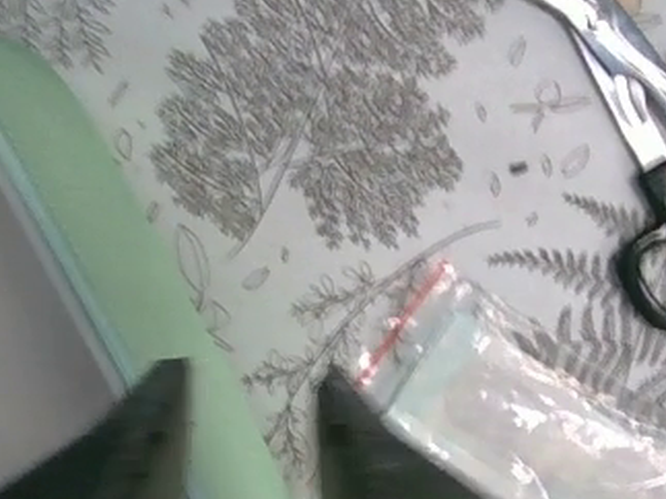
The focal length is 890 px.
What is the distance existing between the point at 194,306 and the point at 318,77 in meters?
0.078

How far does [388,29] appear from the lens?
25.9cm

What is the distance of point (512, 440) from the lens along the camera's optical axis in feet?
0.889

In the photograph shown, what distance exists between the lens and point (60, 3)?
260mm

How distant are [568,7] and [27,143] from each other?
0.506 feet

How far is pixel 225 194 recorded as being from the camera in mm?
265

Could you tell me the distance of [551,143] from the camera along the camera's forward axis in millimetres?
262

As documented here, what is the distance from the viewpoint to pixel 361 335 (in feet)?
0.883

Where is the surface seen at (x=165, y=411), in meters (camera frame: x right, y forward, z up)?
(-0.022, 0.115, -0.021)

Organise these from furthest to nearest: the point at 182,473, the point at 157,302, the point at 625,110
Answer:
the point at 625,110 > the point at 157,302 > the point at 182,473

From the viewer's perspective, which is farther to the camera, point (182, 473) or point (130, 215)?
point (130, 215)

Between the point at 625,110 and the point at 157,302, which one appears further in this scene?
the point at 625,110

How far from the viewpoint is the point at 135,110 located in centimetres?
26.3

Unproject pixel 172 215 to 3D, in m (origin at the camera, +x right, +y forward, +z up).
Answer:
(-0.049, 0.267, 0.010)

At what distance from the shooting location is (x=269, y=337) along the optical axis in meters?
0.270

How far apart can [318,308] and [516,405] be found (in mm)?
66

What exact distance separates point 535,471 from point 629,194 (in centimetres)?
8.7
